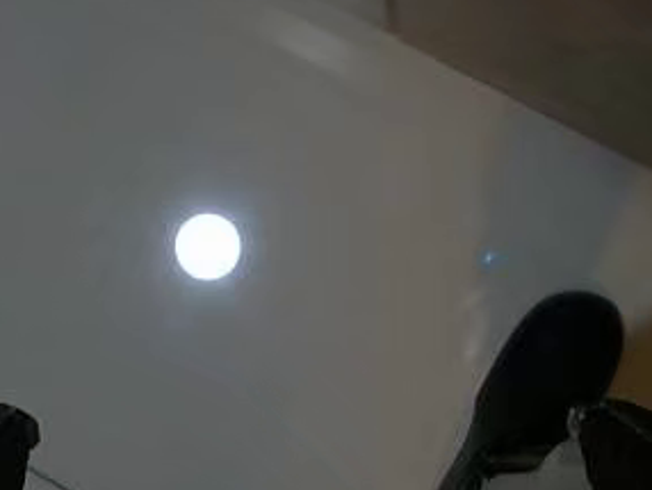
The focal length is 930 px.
The surface at 527,409 — depth? Tell me briefly.
=> Looks like 23.5 inches.
Give me the direct distance from the surface at 151,1 to the surface at 30,21. Tell me briefly.
=> Just about 3.4 inches.
Say the depth of the surface at 30,21. Tell me briefly.
=> The depth is 25.1 inches.
What is the distance between the camera and the surface at 151,1? Tell me briefly.
=> Roughly 24.6 inches from the viewpoint.
